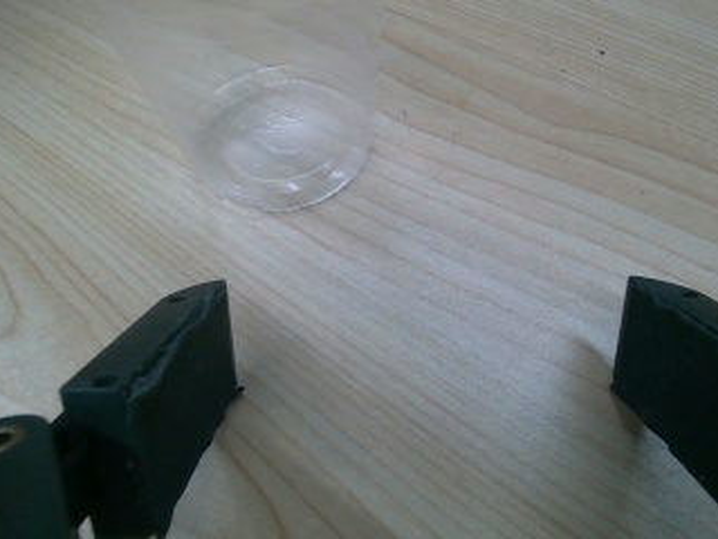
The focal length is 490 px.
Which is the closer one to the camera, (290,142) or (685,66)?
(290,142)

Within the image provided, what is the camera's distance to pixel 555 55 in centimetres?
14.8

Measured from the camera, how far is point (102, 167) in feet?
0.435

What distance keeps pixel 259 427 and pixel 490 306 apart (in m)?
0.055

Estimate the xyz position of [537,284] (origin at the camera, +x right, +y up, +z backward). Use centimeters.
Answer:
(4.1, -0.3, -11.0)

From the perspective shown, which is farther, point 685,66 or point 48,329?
point 685,66

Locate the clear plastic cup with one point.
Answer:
[274, 111]

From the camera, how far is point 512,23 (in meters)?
0.156

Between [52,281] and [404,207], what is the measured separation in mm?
85

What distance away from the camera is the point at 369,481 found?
0.092m

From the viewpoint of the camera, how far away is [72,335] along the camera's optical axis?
0.109 meters

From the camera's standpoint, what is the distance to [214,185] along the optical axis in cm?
12.3

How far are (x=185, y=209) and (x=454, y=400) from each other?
3.14 inches

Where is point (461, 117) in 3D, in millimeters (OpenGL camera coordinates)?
(29, 43, -136)

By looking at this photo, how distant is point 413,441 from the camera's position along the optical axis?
3.73 inches

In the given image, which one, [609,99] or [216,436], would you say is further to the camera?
[609,99]

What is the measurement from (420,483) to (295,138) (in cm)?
7.7

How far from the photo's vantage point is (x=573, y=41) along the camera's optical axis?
0.494ft
